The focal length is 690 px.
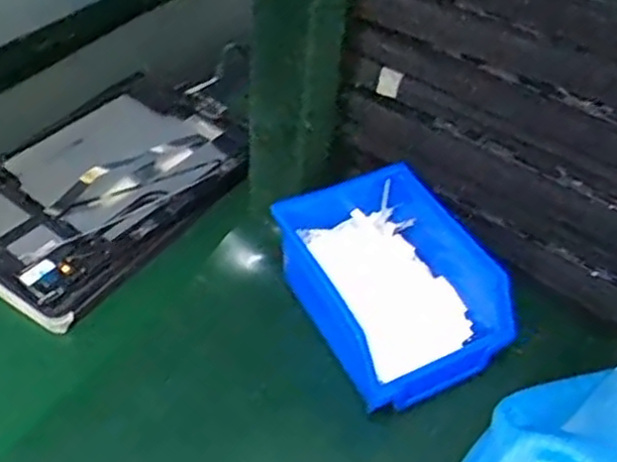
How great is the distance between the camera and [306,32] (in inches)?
19.67

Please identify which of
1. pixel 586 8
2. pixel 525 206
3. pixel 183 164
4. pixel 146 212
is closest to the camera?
pixel 586 8

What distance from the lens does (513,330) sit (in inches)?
16.98

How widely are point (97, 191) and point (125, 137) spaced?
0.193ft

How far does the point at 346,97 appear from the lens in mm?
509

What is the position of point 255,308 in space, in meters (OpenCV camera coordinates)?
(-0.036, 0.053, 0.474)

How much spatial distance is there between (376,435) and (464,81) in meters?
0.232

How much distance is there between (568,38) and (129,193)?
1.100ft

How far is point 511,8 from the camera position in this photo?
0.395 m

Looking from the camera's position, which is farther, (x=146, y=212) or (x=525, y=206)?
(x=146, y=212)

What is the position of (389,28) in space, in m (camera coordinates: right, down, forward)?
(0.052, -0.131, 0.449)

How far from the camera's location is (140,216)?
1.693 feet

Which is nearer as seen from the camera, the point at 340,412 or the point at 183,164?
the point at 340,412

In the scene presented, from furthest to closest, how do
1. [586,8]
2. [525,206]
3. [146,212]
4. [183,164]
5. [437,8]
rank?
1. [183,164]
2. [146,212]
3. [525,206]
4. [437,8]
5. [586,8]

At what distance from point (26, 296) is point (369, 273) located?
0.231m

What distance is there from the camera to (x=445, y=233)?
466 millimetres

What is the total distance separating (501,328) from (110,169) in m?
0.324

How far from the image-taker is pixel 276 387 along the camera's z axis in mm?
449

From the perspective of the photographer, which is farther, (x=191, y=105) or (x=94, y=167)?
(x=191, y=105)

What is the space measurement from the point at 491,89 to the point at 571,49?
5.3cm

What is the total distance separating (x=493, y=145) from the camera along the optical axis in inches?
17.90

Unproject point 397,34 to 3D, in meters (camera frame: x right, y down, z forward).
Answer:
(0.058, -0.127, 0.448)

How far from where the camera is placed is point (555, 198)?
45.0 centimetres
